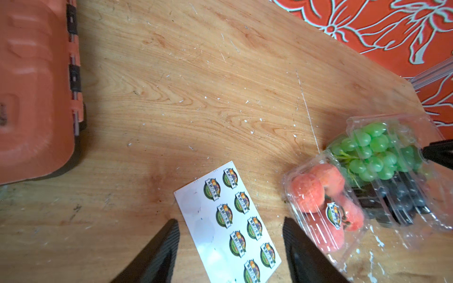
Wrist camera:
How far does the hand need to go straight ahead to be even with the white sticker sheet at (208, 235)?
A) 2.1 cm
B) 11.6 cm
C) 6.6 cm
D) 3.7 cm
D

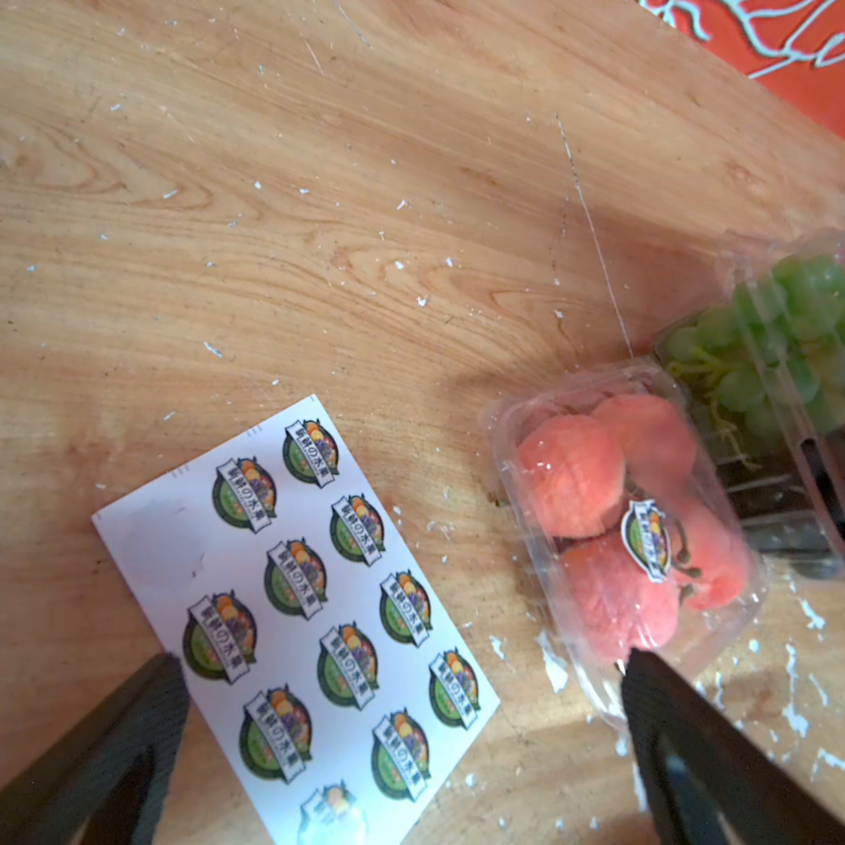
How far does the hand need to go straight ahead to be even with the grape box at (798, 358)?
A) 12.9 cm
B) 6.5 cm
C) 3.3 cm
A

